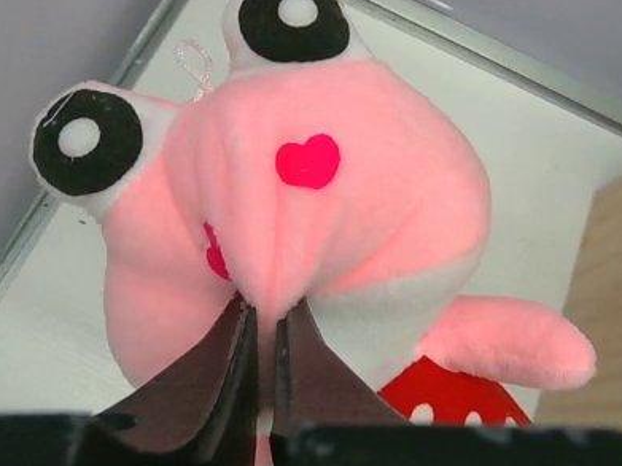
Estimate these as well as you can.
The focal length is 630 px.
Input: From this vantage point, how far off is the spot at 269,175?
Output: approximately 13.3 centimeters
Input: Under 7 centimeters from the camera, the spot at 306,457? Return a boolean.
Output: true
Input: Range to the spot at 164,115?
Output: approximately 15.5 centimeters
Input: How far are the spot at 279,91 and the spot at 608,42 from each other?
Output: approximately 43.1 centimeters
Input: Distance of the spot at 353,104 relative to the spot at 85,23?
Output: approximately 30.6 centimeters
Input: Depth-wise, which is further back, the spot at 279,91 or the spot at 608,42?
Output: the spot at 608,42
